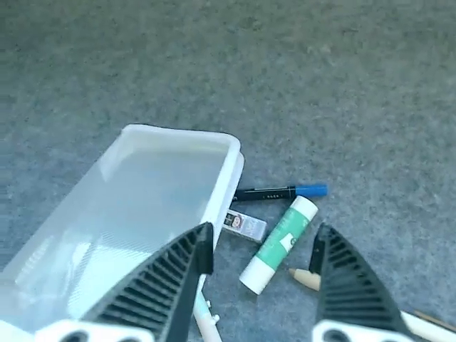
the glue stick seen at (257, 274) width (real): 2.0 cm.
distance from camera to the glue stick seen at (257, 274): 24.3 cm.
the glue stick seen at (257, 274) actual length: 8.1 cm.
